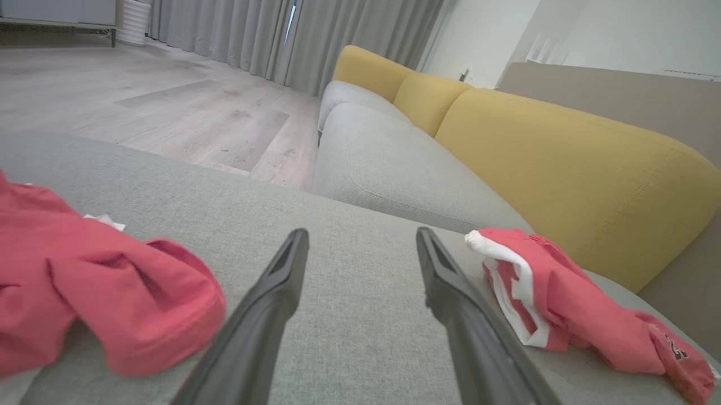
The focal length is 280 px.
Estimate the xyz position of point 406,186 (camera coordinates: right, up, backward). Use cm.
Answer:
(10.1, 6.4, -61.0)

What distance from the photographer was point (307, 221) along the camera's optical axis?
0.30 metres

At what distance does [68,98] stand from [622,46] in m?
2.53

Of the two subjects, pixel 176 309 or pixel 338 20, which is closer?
pixel 176 309

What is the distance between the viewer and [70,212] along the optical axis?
0.19 m

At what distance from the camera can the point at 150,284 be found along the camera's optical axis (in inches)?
5.84

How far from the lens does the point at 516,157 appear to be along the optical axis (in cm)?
93.5

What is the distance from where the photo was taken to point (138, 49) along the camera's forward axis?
2.21 metres

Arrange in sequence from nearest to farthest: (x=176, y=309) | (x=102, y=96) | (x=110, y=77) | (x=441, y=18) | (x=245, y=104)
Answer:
(x=176, y=309) → (x=102, y=96) → (x=110, y=77) → (x=245, y=104) → (x=441, y=18)

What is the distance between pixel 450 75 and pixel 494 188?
5.749 ft

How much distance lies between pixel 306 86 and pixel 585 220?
3.25m

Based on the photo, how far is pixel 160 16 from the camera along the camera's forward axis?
272.6 cm

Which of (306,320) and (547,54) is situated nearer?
(306,320)

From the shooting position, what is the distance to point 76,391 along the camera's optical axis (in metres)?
0.12

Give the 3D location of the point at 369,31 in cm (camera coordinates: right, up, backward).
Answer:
(9.1, 206.4, -305.4)

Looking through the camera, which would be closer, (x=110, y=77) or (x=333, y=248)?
(x=333, y=248)

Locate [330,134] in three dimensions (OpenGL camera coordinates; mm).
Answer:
(-111, 299, -1021)

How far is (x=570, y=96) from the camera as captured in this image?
3.853 ft

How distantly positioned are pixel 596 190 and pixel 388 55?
3114mm

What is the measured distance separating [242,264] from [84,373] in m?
0.10

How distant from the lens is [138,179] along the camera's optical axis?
0.884 feet

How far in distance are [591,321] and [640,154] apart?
0.63m

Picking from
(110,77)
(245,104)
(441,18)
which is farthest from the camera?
(441,18)
